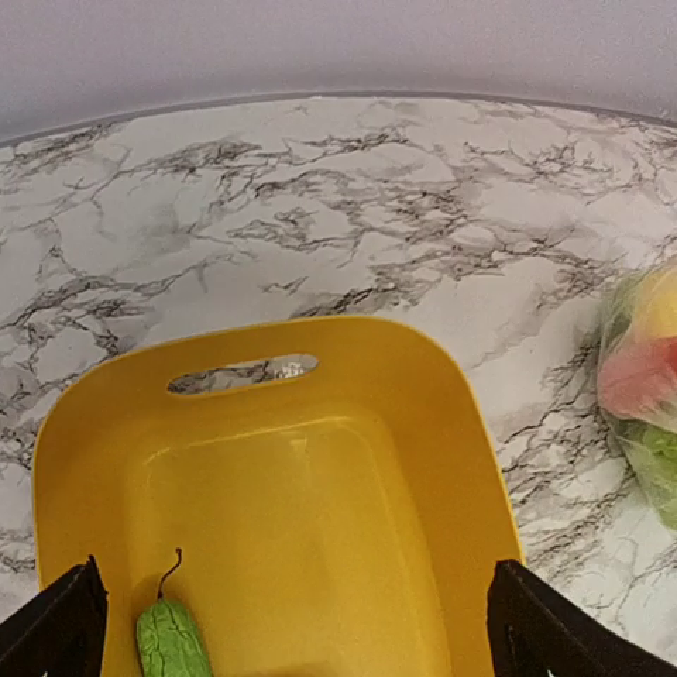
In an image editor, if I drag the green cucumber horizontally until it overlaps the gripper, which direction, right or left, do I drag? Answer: right
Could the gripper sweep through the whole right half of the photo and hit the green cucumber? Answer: no
